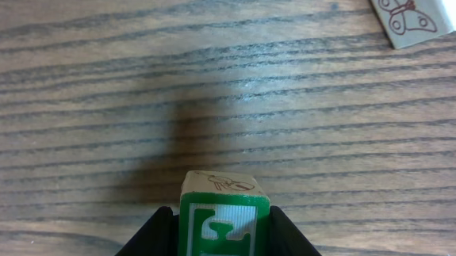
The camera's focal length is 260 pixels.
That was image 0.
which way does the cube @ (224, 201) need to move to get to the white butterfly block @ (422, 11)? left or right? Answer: right
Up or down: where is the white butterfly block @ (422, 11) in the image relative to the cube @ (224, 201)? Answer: up
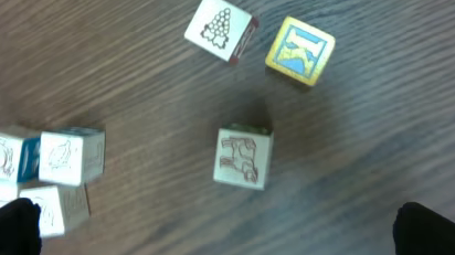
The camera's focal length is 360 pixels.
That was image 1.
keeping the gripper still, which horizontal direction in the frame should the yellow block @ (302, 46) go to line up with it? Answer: left
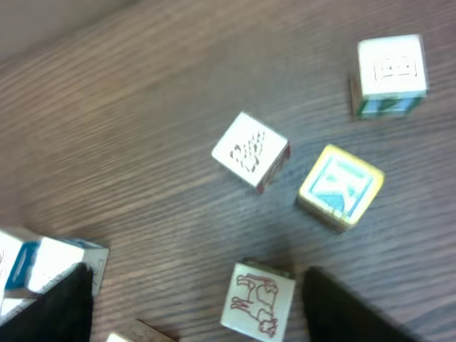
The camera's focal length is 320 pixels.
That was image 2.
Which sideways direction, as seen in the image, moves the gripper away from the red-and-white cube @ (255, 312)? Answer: left
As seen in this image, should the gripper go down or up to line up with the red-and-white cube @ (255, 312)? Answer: down
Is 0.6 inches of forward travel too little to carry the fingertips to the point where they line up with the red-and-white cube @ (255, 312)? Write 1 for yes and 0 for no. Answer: 1
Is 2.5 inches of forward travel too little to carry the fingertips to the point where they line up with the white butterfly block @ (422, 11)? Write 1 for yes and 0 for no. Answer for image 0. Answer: 0
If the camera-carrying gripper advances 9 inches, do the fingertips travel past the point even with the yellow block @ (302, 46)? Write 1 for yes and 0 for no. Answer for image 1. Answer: 1
